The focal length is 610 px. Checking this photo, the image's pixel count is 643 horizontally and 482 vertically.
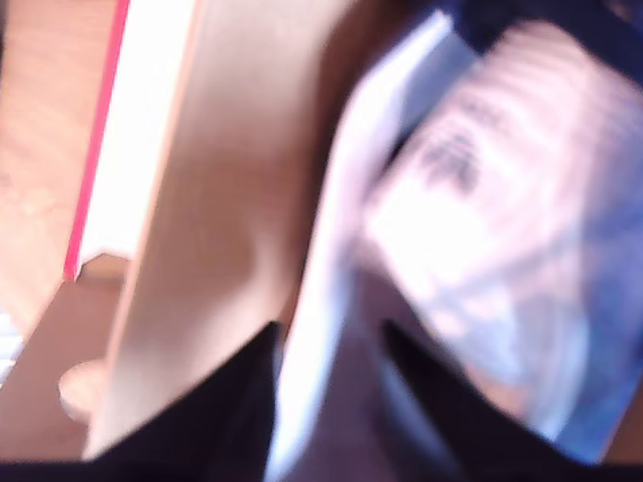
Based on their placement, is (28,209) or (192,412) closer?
(192,412)

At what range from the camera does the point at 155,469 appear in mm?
64

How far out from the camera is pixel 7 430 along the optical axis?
0.222 metres

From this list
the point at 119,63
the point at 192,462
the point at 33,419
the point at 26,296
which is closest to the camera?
the point at 192,462

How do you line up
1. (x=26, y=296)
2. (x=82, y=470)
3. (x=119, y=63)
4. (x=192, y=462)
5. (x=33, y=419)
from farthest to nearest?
(x=26, y=296) > (x=119, y=63) > (x=33, y=419) > (x=192, y=462) > (x=82, y=470)

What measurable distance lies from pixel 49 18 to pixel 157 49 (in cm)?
22.2

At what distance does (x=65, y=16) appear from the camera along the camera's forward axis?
0.454 meters

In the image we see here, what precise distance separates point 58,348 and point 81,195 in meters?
0.104

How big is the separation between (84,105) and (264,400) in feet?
1.234

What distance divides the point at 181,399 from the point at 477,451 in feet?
0.147

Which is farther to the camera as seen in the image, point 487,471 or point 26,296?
point 26,296

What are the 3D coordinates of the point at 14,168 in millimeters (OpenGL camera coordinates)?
(-258, 61, -515)

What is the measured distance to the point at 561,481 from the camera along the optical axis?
57mm

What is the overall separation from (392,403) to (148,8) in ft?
0.855

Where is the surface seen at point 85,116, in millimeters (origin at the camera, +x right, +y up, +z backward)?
(-165, 88, -426)

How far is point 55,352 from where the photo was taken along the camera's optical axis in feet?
0.884

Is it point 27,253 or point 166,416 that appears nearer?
point 166,416

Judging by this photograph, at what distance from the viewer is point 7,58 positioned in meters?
0.537

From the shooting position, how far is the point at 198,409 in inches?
3.67

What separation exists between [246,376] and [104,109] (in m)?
0.261

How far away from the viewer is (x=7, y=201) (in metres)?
0.522

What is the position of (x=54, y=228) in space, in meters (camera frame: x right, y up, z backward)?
(-0.196, 0.010, -0.452)

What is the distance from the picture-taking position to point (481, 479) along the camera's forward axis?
0.243ft
